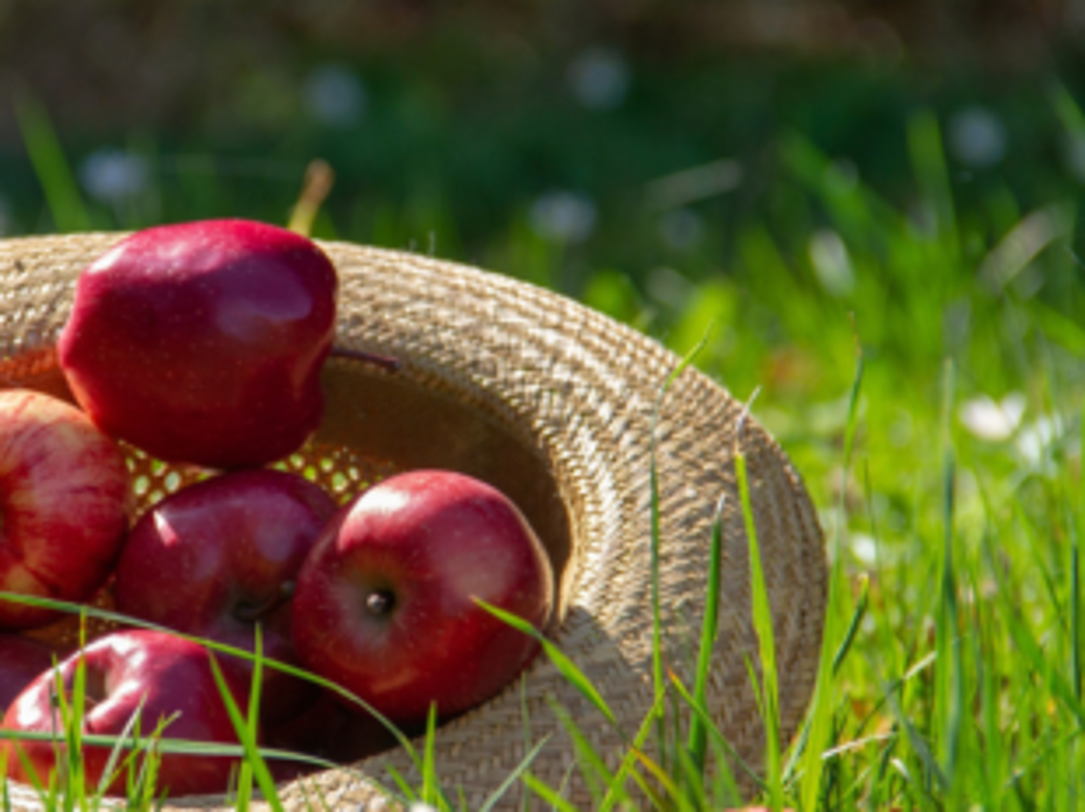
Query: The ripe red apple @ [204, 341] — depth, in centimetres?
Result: 63.1 centimetres
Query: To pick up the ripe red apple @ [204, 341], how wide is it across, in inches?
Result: 3.0 inches
